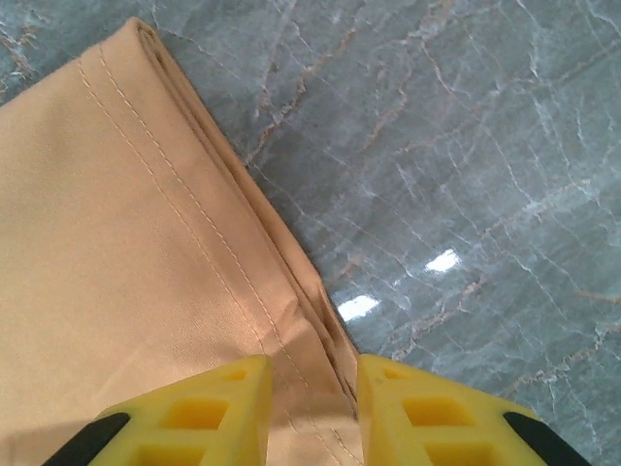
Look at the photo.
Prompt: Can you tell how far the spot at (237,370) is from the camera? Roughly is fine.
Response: around 0.08 metres

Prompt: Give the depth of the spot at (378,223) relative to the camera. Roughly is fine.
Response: around 0.13 metres

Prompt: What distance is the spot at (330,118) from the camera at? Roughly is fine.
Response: around 0.12 metres

